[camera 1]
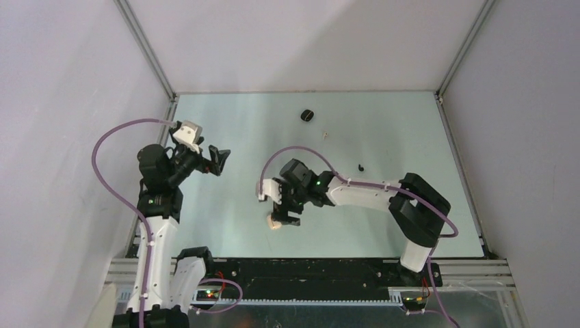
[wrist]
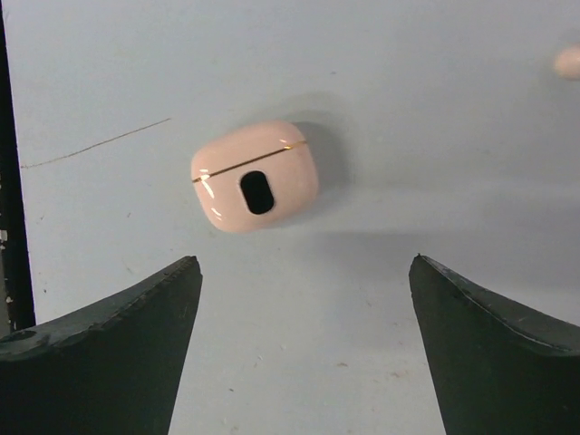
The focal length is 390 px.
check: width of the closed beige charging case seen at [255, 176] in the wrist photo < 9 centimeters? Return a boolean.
True

